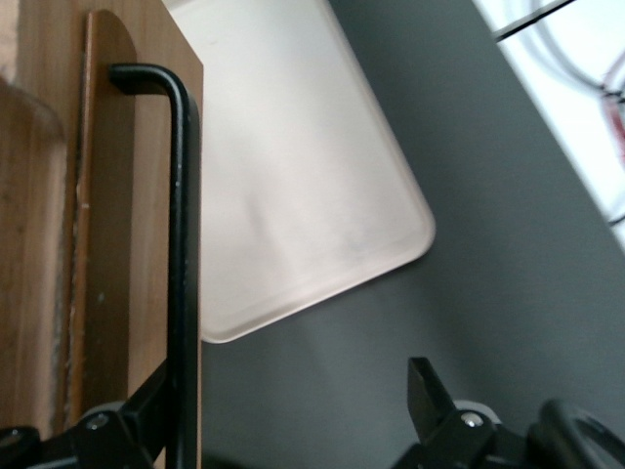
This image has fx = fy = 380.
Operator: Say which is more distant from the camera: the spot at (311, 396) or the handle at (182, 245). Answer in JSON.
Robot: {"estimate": "spot at (311, 396)"}
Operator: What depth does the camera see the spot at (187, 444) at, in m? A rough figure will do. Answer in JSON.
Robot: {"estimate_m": 0.12}
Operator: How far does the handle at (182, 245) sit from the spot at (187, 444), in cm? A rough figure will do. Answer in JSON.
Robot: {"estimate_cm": 6}
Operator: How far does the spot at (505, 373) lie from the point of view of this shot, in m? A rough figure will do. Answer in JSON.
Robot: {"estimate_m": 0.37}
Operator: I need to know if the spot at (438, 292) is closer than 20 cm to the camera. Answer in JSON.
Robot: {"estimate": false}
